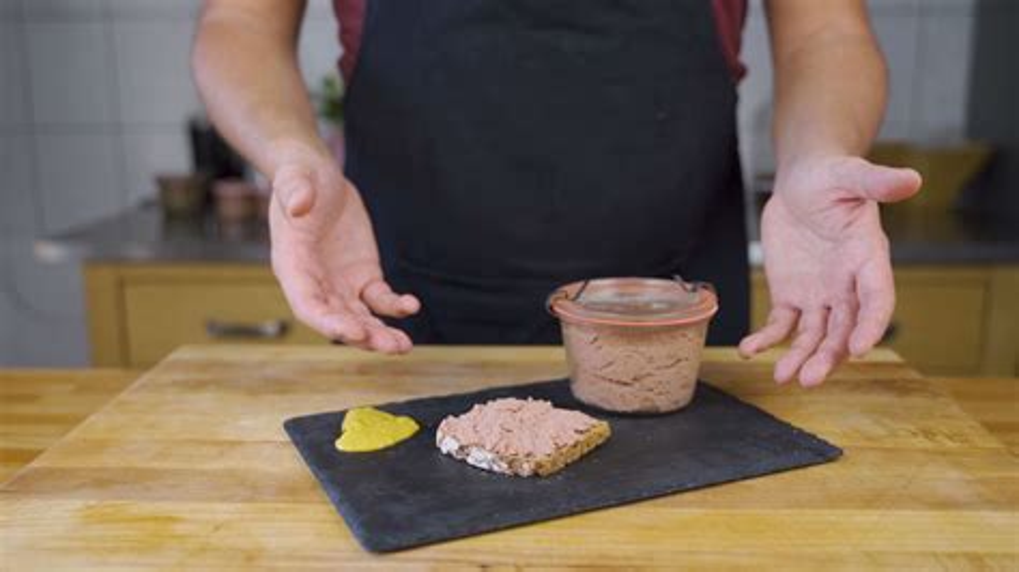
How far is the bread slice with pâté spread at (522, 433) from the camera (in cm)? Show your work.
Edges: (437, 427), (602, 443)
Real size: about 11.3 cm
Apparent size = sqrt((602 - 437)^2 + (443 - 427)^2) = 166 px
Focal length: about 1020 px
Depth = focal length * real size / apparent size = 1020 * 11.3 / 166 = 69.4 cm
